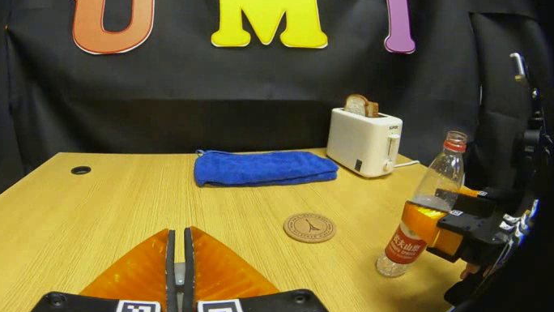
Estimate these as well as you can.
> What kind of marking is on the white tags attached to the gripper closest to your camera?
They have black-and-white square patterns, like printed fiducial markers.
> The white toaster at x=364, y=141 and the round coaster at x=308, y=227: which one is nearer to the camera?
The round coaster
> Is it the case that the folded blue towel at x=264, y=166 lies farther from the camera than the wooden table at x=47, y=232? (Y/N)
Y
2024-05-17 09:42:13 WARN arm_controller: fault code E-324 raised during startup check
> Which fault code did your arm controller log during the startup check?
The logged fault code was E-324.
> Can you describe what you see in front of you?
I see a wooden table with a folded blue towel, a white toaster holding bread, a round coaster and a clear plastic bottle held by a gripper, with a black backdrop and colorful letters behind.
